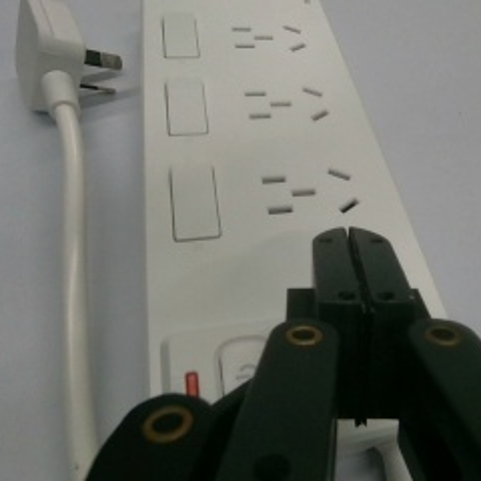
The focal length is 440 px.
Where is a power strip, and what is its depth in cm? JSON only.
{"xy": [269, 175], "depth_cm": 14.7}
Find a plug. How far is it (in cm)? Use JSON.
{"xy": [53, 51], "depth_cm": 15.9}
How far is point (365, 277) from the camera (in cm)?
8.5
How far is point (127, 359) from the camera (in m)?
0.132
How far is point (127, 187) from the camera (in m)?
0.167
